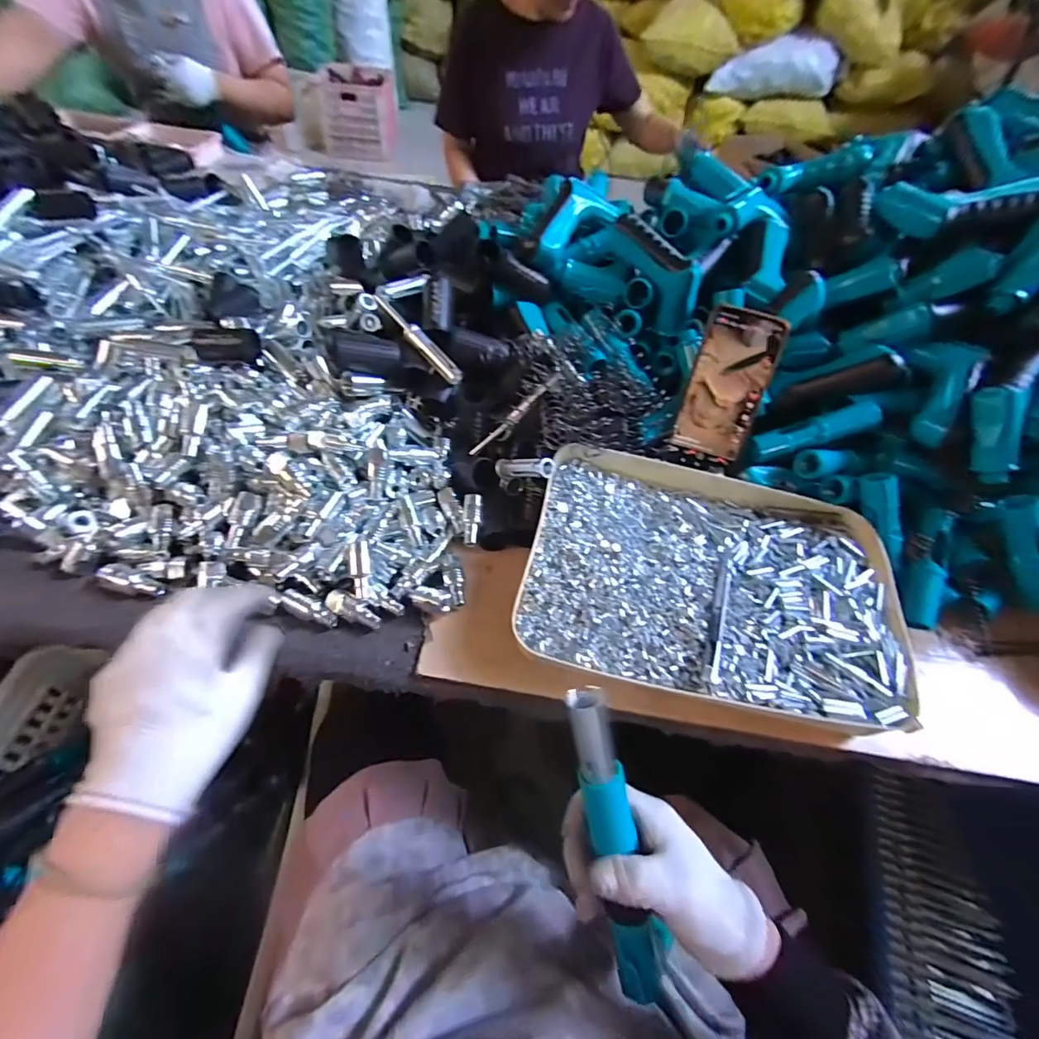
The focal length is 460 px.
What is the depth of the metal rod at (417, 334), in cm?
49.4
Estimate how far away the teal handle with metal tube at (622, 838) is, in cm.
31.4
